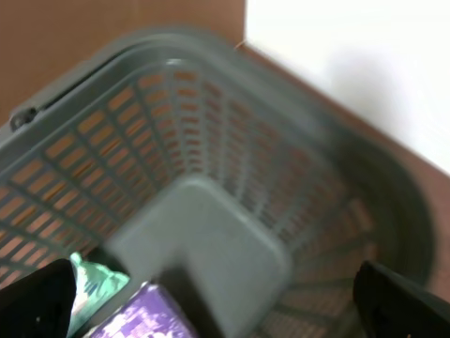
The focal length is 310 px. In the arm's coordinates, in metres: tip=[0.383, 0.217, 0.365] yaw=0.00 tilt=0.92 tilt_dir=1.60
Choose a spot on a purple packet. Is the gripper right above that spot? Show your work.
Purple packet: at (149, 318)
Spot straight below the gripper: (221, 311)
Error right in the picture: about -0.079 m
Error up in the picture: about -0.010 m
Picture right, in the arm's axes = (cos(yaw), sin(yaw)) = (cos(0.00), sin(0.00)) = (1.000, 0.000)
Picture up, in the arm's axes = (-sin(yaw), cos(yaw)) = (0.000, 1.000)
Move = error right * picture right + error up * picture up = -0.079 * (1.000, 0.000) + (-0.010) * (0.000, 1.000) = (-0.079, -0.010) m
Target = tip + move = (0.383, 0.217) + (-0.079, -0.010) = (0.304, 0.207) m
Length of the move = sqrt((-0.079)^2 + (-0.010)^2) = 0.080 m
Lined up (within 0.02 m)? 0.080 >= 0.02, so no
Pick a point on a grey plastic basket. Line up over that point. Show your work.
Grey plastic basket: at (178, 165)
Spot straight below the gripper: (221, 311)
Error right in the picture: about -0.062 m
Error up in the picture: about 0.194 m
Picture right, in the arm's axes = (cos(yaw), sin(yaw)) = (cos(0.00), sin(0.00)) = (1.000, 0.000)
Picture up, in the arm's axes = (-sin(yaw), cos(yaw)) = (0.000, 1.000)
Move = error right * picture right + error up * picture up = -0.062 * (1.000, 0.000) + 0.194 * (0.000, 1.000) = (-0.062, 0.194) m
Target = tip + move = (0.383, 0.217) + (-0.062, 0.194) = (0.321, 0.411) m
Length of the move = sqrt((-0.062)^2 + 0.194^2) = 0.204 m
Lined up before moving (within 0.02 m)? 0.204 >= 0.02, so no
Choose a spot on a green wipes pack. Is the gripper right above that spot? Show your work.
Green wipes pack: at (99, 282)
Spot straight below the gripper: (221, 311)
Error right in the picture: about -0.158 m
Error up in the picture: about 0.033 m
Picture right, in the arm's axes = (cos(yaw), sin(yaw)) = (cos(0.00), sin(0.00)) = (1.000, 0.000)
Picture up, in the arm's axes = (-sin(yaw), cos(yaw)) = (0.000, 1.000)
Move = error right * picture right + error up * picture up = -0.158 * (1.000, 0.000) + 0.033 * (0.000, 1.000) = (-0.158, 0.033) m
Target = tip + move = (0.383, 0.217) + (-0.158, 0.033) = (0.225, 0.250) m
Length of the move = sqrt((-0.158)^2 + 0.033^2) = 0.161 m
Lined up (within 0.02 m)? 0.161 >= 0.02, so no
